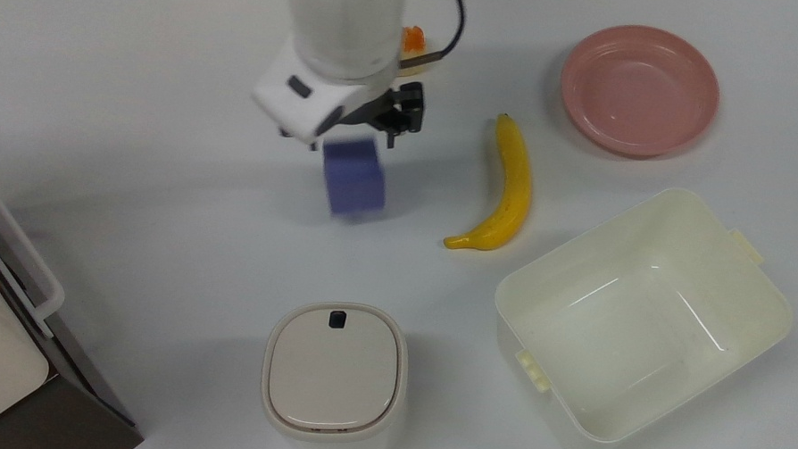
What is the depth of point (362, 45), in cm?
58.4
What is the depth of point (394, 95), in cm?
76.0
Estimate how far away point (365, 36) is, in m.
0.572
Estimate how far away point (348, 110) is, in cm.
66.3
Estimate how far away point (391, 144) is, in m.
0.844
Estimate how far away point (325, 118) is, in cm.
64.0
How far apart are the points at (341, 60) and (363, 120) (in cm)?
11.6
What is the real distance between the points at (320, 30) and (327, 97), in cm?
7.7
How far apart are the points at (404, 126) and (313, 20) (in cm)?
26.0
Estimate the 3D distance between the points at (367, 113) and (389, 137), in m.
0.113
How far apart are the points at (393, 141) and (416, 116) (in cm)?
7.3
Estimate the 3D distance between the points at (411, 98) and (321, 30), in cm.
20.1
